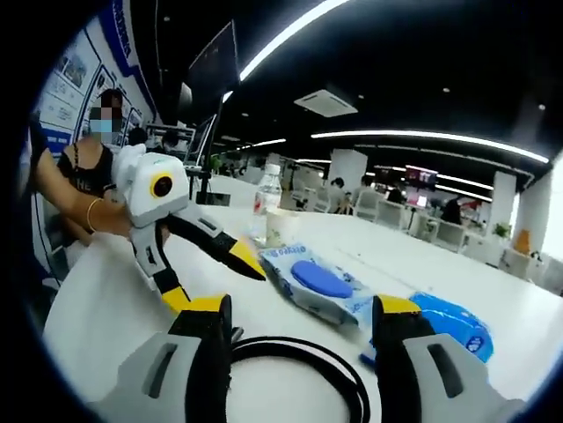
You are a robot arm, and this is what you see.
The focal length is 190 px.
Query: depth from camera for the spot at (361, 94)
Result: Roughly 284.7 cm.
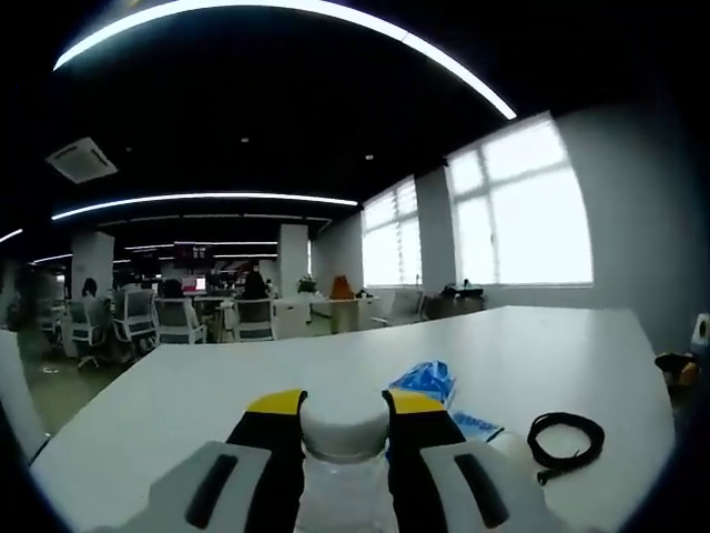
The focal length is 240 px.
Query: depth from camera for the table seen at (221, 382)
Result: Roughly 46.3 cm.
